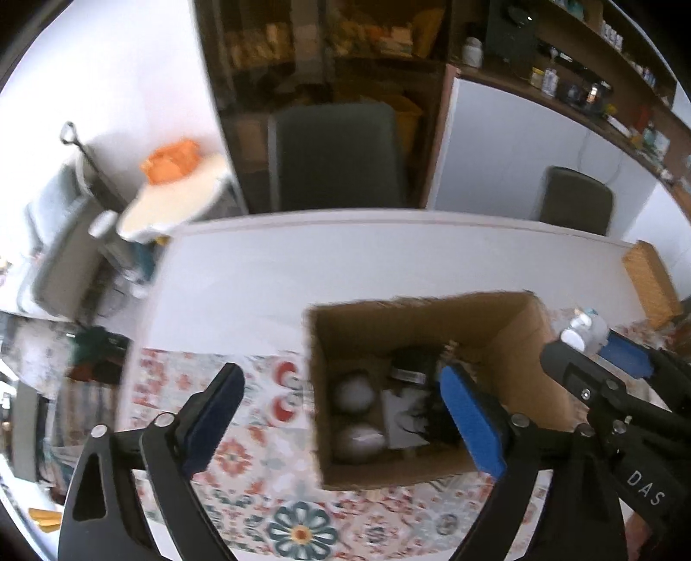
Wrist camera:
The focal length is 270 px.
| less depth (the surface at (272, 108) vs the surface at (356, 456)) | surface at (356, 456) |
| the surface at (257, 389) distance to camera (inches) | 13.1 |
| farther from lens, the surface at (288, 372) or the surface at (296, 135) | surface at (296, 135) |
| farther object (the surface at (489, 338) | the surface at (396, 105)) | surface at (396, 105) |
